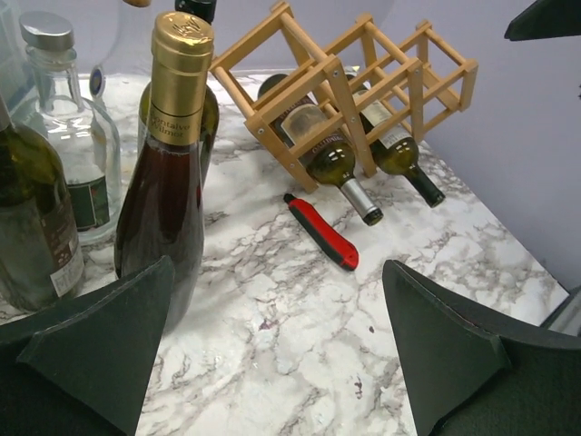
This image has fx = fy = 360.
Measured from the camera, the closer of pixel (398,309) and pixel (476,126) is pixel (398,309).
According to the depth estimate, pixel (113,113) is 399 millimeters from the camera.
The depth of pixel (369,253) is 569 millimeters.
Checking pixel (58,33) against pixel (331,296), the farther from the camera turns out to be pixel (331,296).
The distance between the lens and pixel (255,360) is 408 millimeters.
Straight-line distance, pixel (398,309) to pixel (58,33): 301 millimeters.
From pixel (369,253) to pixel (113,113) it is 406 millimeters.
